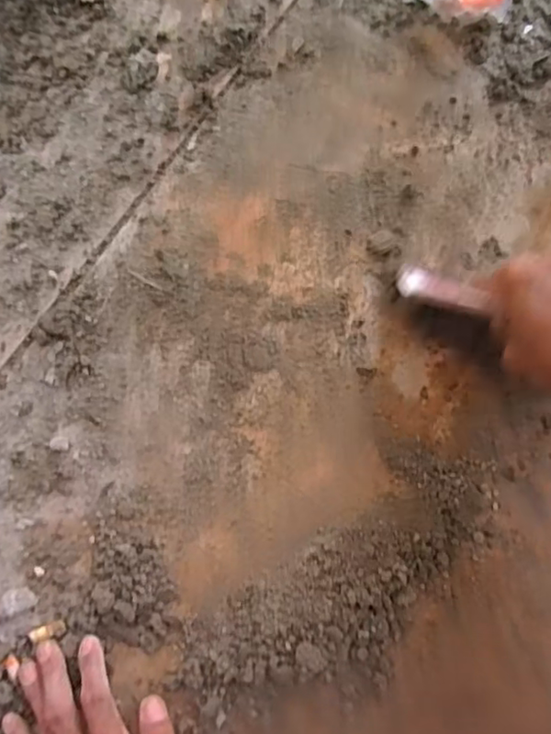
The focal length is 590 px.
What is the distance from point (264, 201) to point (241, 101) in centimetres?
10.8

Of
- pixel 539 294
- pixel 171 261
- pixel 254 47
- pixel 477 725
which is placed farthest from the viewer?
pixel 254 47

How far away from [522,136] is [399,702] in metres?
0.550

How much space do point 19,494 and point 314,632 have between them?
276 mm

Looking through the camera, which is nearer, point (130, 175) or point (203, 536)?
point (203, 536)

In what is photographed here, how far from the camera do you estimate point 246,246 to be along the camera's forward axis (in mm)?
572

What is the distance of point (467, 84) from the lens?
0.612 metres

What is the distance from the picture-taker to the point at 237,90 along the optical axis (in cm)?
61.6

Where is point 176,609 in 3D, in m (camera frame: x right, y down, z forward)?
(-0.082, 0.204, 0.480)

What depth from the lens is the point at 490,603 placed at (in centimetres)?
47.2

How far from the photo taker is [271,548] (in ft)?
1.619

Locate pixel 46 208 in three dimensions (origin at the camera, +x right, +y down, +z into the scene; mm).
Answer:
(-210, -143, 586)

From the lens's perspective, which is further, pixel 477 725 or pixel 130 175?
pixel 130 175

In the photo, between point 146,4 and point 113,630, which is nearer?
point 113,630

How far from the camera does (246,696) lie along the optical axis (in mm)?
458

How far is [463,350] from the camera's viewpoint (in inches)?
21.12

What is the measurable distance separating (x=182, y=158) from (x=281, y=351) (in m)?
0.214

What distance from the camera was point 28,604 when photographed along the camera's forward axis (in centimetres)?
48.4

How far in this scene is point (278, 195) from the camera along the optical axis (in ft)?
1.916

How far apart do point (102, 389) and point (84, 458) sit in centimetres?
6.2

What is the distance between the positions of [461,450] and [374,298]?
163mm

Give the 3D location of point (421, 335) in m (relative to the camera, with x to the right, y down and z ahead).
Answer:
(0.136, -0.028, 0.543)

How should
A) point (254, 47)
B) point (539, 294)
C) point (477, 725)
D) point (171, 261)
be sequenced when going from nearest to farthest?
point (539, 294) < point (477, 725) < point (171, 261) < point (254, 47)
